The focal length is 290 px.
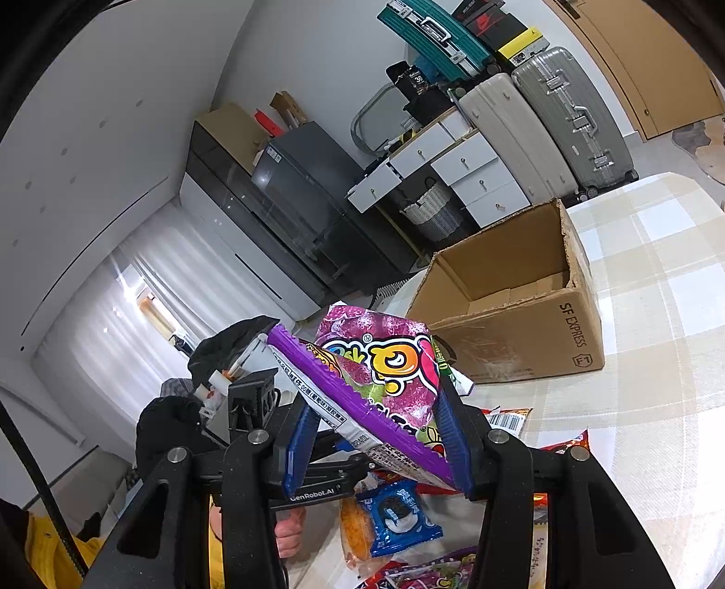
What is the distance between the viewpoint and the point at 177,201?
332.4cm

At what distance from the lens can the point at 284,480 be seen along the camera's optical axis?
61mm

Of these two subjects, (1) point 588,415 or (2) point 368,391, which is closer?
(2) point 368,391

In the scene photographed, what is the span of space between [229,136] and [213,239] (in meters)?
1.66

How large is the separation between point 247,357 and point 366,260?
60.47 inches

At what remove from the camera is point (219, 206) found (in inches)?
117.40

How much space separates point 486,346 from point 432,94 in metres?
1.57

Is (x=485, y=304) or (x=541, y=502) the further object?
(x=485, y=304)

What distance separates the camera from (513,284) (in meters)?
0.36

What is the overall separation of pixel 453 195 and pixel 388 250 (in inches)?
27.12

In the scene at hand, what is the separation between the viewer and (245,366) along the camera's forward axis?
101.0cm

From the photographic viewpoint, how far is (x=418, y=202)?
5.703 ft

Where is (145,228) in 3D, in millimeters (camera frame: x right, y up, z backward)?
(-2992, 963, -3008)

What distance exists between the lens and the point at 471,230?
1797 millimetres

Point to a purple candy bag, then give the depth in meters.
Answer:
(382,376), 0.103 meters

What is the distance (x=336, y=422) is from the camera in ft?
0.30

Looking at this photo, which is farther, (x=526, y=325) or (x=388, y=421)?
(x=526, y=325)

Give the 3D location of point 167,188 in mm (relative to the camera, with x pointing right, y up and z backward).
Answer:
(-2577, 1438, -2929)
